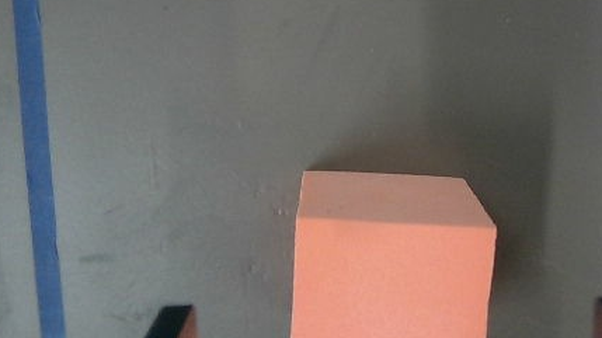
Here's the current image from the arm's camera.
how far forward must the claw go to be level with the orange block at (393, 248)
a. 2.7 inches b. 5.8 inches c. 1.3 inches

c

